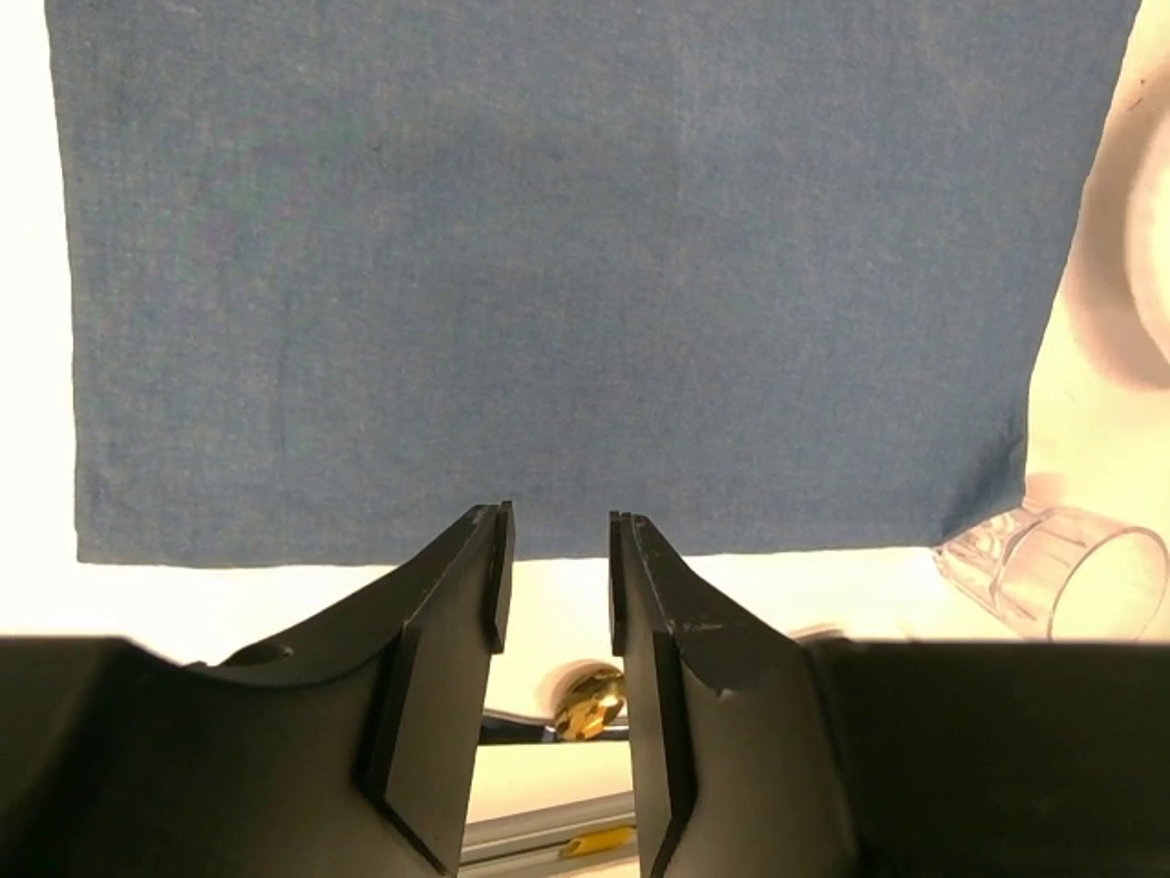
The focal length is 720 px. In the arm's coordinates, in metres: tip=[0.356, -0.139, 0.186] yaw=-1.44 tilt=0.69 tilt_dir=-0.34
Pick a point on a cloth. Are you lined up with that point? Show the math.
Cloth: at (704, 266)
Going straight down, the gripper lands at: (433, 381)
Gap right in the image: about 0.123 m
Gap up in the image: about 0.046 m
Image right, in the arm's axes = (cos(yaw), sin(yaw)) = (cos(-1.44), sin(-1.44)) = (0.130, -0.991)
Image up, in the arm's axes = (-sin(yaw), cos(yaw)) = (0.991, 0.130)
Move = gap right * image right + gap up * image up = 0.123 * (0.130, -0.991) + 0.046 * (0.991, 0.130) = (0.062, -0.116) m
New position = tip + move = (0.356, -0.139) + (0.062, -0.116) = (0.418, -0.255) m
Length of the move = sqrt(0.062^2 + (-0.116)^2) = 0.132 m
Lined up (within 0.02 m)? 0.132 >= 0.02, so no
